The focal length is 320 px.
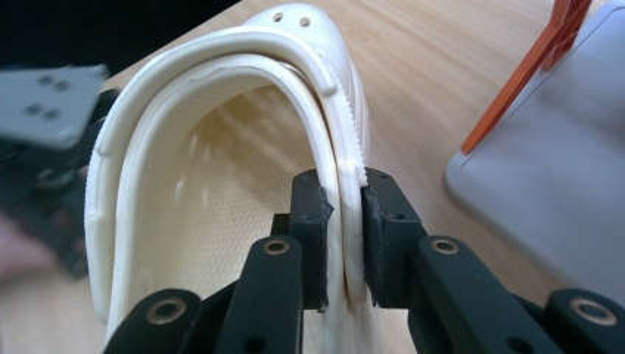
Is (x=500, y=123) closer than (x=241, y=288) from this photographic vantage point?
No

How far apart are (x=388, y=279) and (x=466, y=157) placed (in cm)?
19.0

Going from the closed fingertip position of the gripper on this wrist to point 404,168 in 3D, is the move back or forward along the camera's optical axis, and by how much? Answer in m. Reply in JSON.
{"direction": "forward", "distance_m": 0.138}

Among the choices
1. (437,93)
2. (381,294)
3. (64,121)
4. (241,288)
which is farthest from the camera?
(437,93)

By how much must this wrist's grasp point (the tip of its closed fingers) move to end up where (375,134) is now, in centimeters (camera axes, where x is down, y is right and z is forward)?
(-4.2, 4.4, 15.8)

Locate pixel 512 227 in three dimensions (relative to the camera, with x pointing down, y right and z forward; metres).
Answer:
(0.034, 0.134, 0.213)

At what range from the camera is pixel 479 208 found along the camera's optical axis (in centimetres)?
22.2

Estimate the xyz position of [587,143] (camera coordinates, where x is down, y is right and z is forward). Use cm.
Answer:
(-2.4, 19.8, 22.9)

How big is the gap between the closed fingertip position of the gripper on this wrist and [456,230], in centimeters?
14.6

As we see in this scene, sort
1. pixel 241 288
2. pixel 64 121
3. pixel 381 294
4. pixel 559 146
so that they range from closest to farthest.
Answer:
pixel 241 288
pixel 381 294
pixel 64 121
pixel 559 146

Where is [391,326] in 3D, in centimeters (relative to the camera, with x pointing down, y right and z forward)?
(9.4, 5.0, 20.1)

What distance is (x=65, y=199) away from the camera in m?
0.201

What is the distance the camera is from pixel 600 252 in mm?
196

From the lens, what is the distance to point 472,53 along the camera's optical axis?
0.963ft

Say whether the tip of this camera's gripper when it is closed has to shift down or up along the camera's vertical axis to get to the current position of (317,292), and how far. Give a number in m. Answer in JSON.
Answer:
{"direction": "down", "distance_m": 0.022}

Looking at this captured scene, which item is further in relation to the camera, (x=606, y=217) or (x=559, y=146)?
(x=559, y=146)

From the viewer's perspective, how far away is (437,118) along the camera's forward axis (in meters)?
0.267

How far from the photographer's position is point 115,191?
0.124 meters

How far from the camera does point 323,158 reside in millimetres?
95

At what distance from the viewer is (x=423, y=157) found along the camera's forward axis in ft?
0.830

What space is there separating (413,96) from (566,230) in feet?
0.493

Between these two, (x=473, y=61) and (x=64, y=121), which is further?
(x=473, y=61)

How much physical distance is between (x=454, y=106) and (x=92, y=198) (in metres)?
0.261

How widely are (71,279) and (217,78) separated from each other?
237 mm

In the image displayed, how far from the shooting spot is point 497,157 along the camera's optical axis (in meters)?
0.235

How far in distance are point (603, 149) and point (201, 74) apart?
0.887 feet
